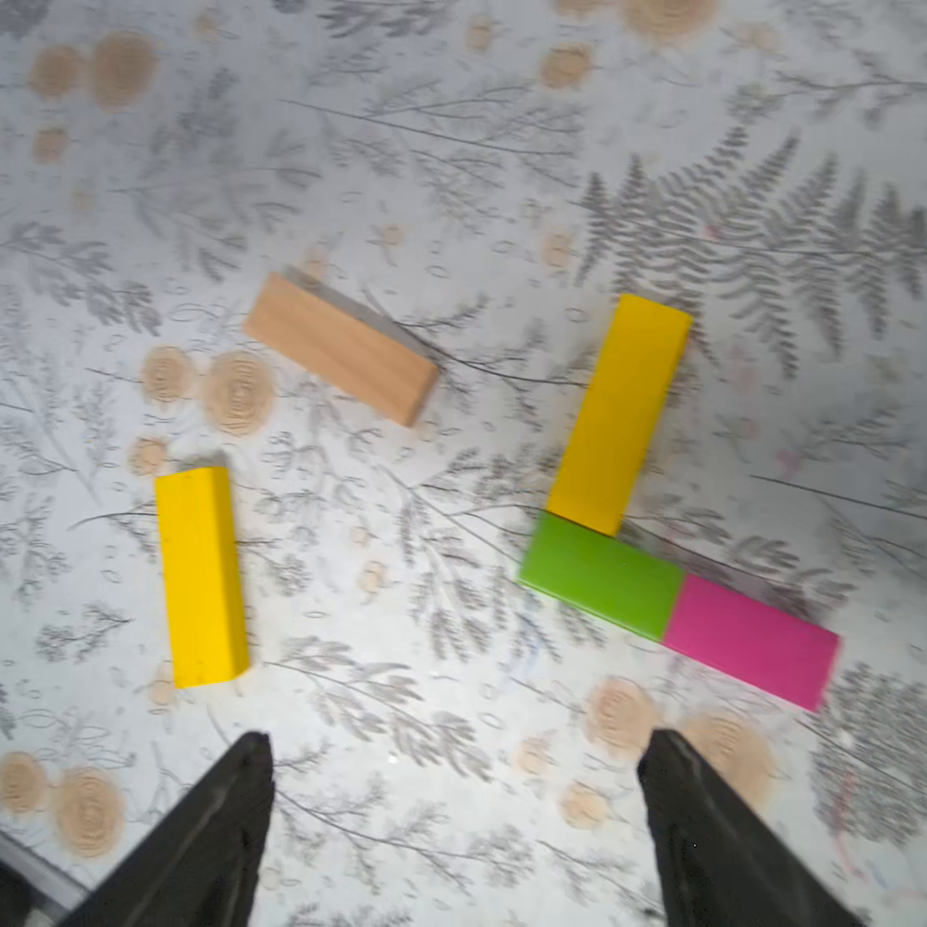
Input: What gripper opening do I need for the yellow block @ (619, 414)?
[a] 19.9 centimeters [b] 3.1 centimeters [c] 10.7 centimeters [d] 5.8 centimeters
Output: b
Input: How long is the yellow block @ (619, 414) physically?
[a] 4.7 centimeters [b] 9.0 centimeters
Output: b
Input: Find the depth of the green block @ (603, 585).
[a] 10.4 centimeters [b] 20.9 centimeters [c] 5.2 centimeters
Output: b
